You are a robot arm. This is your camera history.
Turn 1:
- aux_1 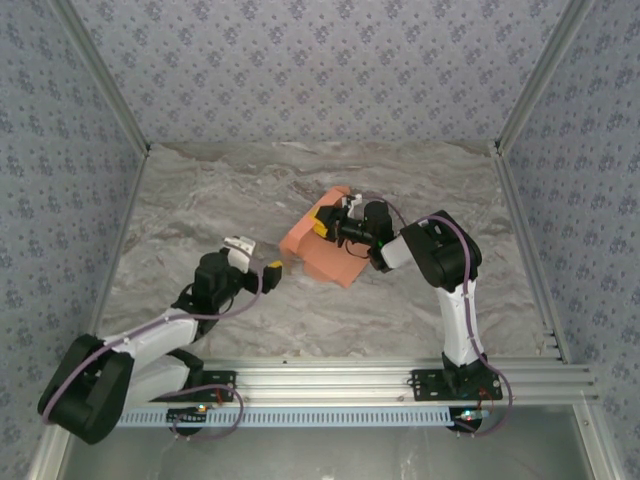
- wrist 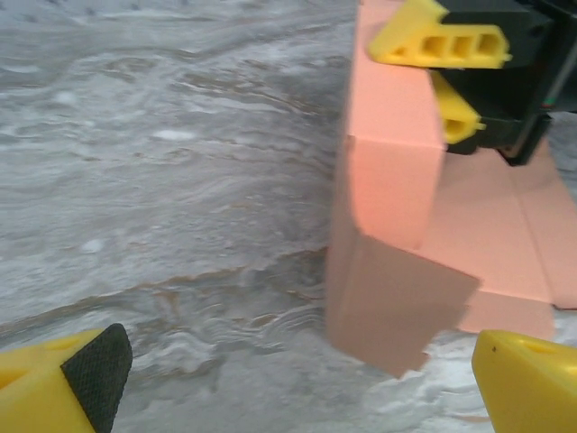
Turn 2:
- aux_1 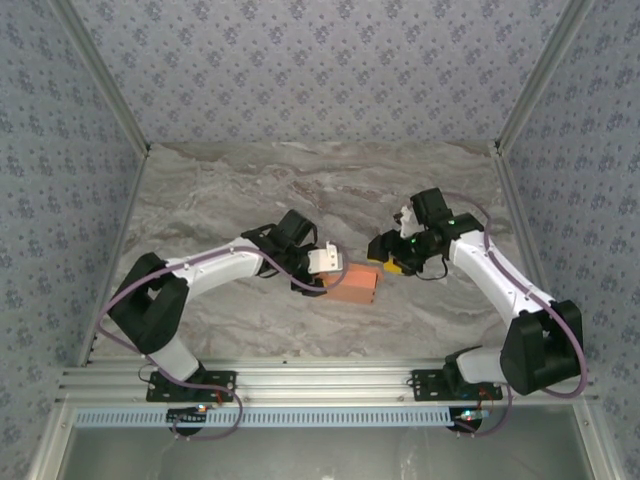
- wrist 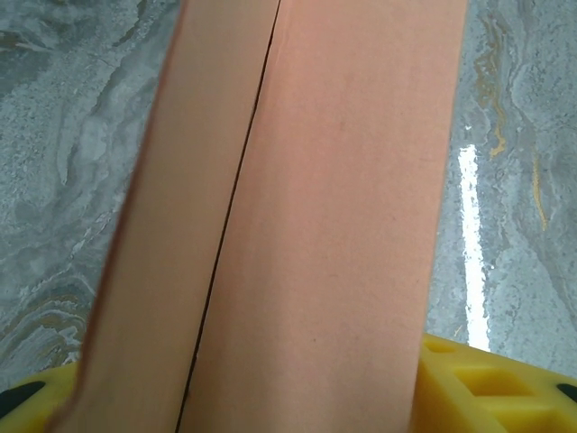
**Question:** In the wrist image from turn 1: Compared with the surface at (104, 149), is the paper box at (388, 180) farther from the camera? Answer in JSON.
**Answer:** {"result": false}

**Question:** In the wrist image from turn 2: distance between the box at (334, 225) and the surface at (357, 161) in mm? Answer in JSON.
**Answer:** {"result_mm": 13}

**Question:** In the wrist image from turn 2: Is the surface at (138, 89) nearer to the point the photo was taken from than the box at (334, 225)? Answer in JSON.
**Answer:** {"result": false}

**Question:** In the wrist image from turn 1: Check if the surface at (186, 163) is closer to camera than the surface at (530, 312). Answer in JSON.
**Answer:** {"result": false}

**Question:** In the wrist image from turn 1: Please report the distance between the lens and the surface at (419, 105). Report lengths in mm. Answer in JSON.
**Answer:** {"result_mm": 155}

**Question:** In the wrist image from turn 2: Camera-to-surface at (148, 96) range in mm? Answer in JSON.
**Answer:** {"result_mm": 187}

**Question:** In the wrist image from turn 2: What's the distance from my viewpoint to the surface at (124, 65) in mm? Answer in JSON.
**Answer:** {"result_mm": 191}

